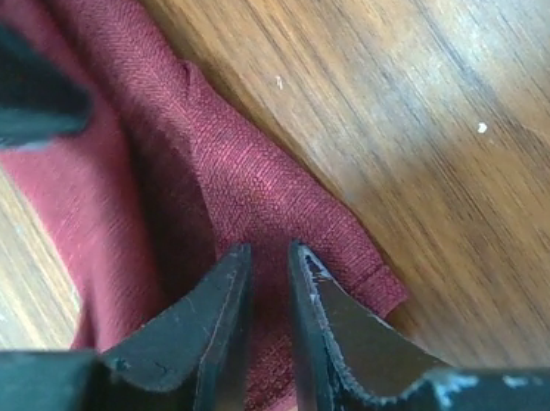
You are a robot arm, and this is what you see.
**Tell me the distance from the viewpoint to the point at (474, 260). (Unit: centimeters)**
12.8 cm

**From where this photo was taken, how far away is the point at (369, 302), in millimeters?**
145 mm

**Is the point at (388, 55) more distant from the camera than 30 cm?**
no

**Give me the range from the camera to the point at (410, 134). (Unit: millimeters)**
126 mm

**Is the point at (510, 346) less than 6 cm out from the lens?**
no

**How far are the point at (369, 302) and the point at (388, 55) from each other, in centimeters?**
6.1 cm

